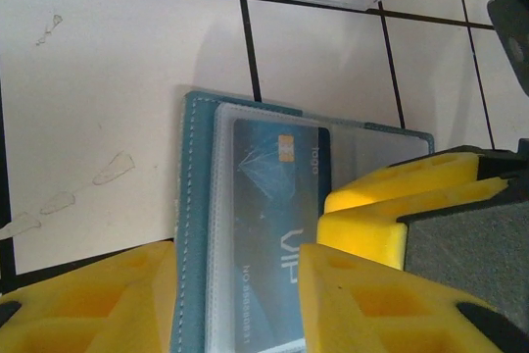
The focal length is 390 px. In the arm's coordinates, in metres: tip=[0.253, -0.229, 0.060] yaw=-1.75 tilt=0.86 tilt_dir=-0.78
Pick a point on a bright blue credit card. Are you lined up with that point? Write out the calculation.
Bright blue credit card: at (281, 177)
Spot straight below the gripper: (155, 244)
Gap right in the image ≈ 0.049 m
Gap up in the image ≈ 0.024 m
Image right, in the arm's axes = (cos(yaw), sin(yaw)) = (cos(-1.75), sin(-1.75)) = (-0.178, -0.984)
Image up, in the arm's axes = (-sin(yaw), cos(yaw)) = (0.984, -0.178)
Move = gap right × image right + gap up × image up = 0.049 × (-0.178, -0.984) + 0.024 × (0.984, -0.178) = (0.015, -0.052) m
Goal = tip + move = (0.253, -0.229) + (0.015, -0.052) = (0.268, -0.281) m
Distance to move = √(0.015² + (-0.052)²) = 0.054 m
Lined up (within 0.02 m)? 0.054 ≥ 0.02, so no
